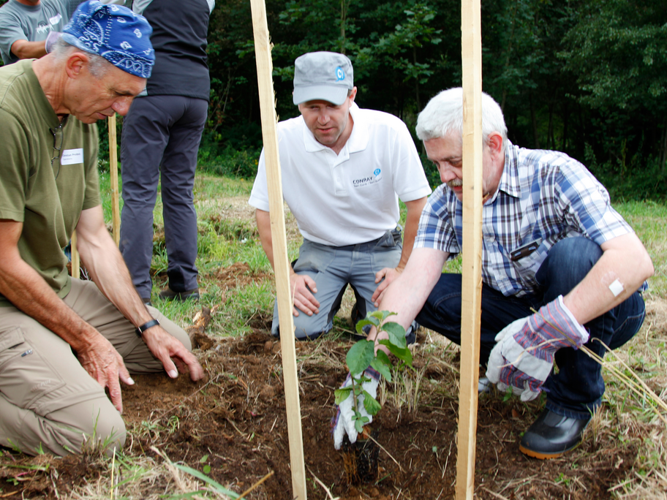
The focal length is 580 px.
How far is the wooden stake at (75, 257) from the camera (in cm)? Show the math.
Edges: (74, 230), (75, 277)
Actual size ~ 24.2 cm
Size in pixels = sqrt((75 - 74)**2 + (277 - 230)**2) = 47 px
Depth = focal length * actual size / size in pixels = 580 * 24.2 / 47 = 298.6 cm
